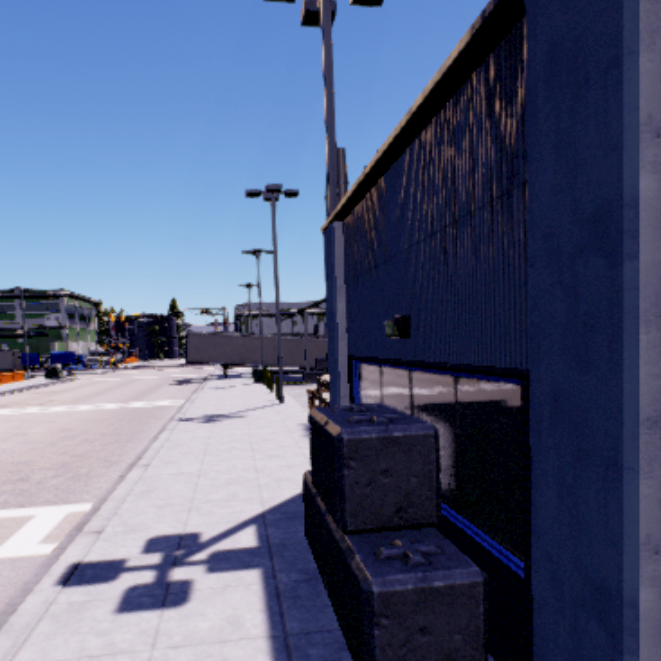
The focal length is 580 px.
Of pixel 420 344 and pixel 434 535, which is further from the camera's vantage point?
pixel 420 344

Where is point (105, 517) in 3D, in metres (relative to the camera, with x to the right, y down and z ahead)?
(-3.75, 3.15, 9.26)

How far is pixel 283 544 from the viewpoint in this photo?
7.74 m

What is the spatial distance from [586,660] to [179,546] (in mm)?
6045

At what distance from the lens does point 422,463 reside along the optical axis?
17.3 ft

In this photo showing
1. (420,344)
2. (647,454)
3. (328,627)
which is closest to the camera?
(647,454)

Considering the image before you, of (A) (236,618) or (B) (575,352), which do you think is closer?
(B) (575,352)

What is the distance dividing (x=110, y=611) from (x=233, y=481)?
5.74 metres

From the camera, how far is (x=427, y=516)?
207 inches

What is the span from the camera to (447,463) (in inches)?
240

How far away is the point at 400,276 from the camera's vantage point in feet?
23.7

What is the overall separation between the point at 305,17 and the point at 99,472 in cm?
1155

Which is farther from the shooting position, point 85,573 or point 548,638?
point 85,573

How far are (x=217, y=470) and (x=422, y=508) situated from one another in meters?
8.32

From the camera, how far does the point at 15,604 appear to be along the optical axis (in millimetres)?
6545

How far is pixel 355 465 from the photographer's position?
5.16 m

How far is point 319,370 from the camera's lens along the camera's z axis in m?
43.2

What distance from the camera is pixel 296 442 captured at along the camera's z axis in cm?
1611

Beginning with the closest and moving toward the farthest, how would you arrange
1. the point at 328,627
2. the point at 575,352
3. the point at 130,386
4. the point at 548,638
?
the point at 575,352, the point at 548,638, the point at 328,627, the point at 130,386

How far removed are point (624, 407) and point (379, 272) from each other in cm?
561

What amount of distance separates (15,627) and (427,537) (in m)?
4.26

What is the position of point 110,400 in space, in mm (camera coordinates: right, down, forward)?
(-13621, 4510, 35180)

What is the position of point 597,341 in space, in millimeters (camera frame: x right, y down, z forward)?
(1384, 74, 3028)
